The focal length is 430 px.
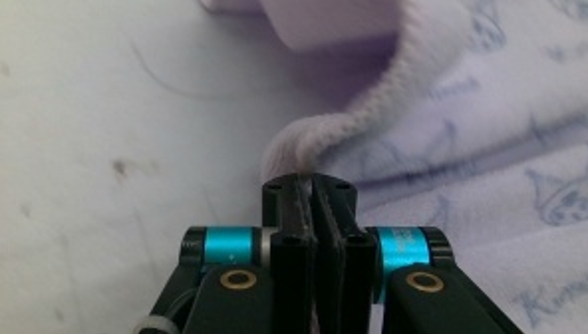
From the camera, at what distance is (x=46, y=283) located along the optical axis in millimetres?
100

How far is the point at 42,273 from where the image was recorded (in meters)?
0.101

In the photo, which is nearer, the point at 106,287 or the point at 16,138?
the point at 106,287

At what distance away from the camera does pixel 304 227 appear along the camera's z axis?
8.4cm

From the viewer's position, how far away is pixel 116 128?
0.131 m

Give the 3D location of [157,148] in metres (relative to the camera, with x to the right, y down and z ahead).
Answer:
(-0.042, -0.006, 0.129)

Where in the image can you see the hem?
(293,146)

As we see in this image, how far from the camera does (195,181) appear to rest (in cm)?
12.4

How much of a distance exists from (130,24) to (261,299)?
13.2cm

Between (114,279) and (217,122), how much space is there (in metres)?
0.059

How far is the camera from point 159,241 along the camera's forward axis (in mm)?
111

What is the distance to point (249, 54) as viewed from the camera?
0.161 meters

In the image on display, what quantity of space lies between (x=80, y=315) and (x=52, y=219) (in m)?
0.028

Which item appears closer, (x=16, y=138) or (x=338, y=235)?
(x=338, y=235)

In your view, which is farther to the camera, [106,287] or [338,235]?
[106,287]

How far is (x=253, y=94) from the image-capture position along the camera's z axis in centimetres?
14.9

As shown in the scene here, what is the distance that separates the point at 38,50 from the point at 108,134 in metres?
0.046

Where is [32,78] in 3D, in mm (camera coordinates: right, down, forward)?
(-86, -29, 137)
